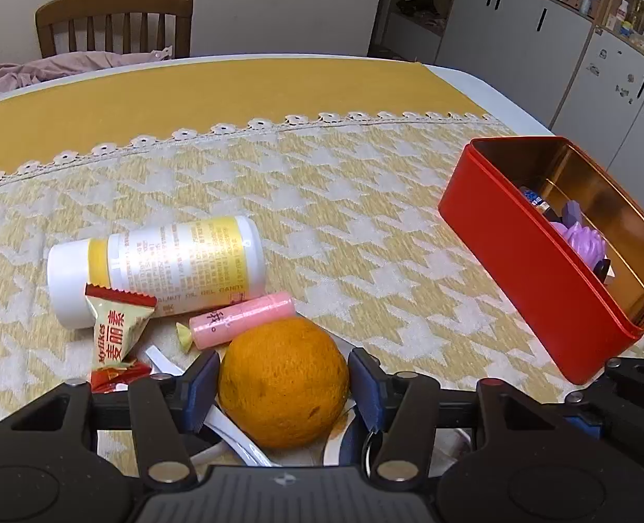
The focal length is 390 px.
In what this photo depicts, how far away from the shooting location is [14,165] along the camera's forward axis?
253mm

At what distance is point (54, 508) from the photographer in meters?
0.041

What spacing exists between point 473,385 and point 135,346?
187mm

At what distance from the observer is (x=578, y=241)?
235mm

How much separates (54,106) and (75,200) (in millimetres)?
180

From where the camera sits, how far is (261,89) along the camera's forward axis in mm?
390

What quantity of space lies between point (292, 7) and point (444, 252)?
111.4 cm

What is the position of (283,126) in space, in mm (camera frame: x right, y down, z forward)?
(-34, -124, 343)

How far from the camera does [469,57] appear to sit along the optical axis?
2.167 metres

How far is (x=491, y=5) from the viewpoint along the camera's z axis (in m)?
1.848

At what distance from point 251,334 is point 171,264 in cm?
5.7

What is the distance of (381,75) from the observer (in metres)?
0.484

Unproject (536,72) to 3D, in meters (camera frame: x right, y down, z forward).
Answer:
(1.241, -1.055, 1.777)

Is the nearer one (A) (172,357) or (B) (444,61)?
(A) (172,357)

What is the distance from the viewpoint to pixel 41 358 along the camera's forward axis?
162mm

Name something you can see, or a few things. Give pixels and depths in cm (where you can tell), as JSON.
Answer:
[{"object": "open red box", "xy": [543, 281], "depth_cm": 22.6}, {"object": "purple toy", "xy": [582, 241], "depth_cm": 23.4}, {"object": "orange", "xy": [282, 385], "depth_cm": 12.6}, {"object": "wooden chair", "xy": [112, 21], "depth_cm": 77.5}, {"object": "pink tube", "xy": [240, 320]}, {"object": "candy packet", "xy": [115, 327], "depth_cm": 15.5}]

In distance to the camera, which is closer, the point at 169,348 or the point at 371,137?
the point at 169,348

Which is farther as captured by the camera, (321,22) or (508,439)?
(321,22)
